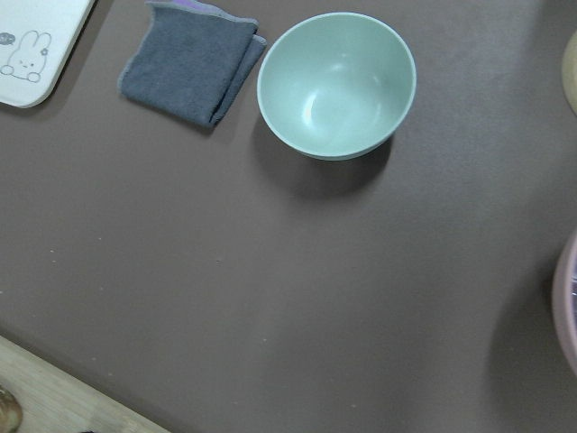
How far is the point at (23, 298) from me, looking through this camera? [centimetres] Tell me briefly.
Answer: It's 42.6 centimetres away.
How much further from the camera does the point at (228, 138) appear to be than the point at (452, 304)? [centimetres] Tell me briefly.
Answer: Close to 7.4 centimetres.
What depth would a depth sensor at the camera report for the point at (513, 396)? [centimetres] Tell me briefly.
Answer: It's about 32.7 centimetres away.
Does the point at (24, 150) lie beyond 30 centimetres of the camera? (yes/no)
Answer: yes
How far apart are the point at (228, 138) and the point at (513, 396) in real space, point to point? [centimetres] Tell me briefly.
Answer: It's about 33.9 centimetres.
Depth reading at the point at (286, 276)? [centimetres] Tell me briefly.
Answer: The camera is 38.2 centimetres from the point at (286, 276).
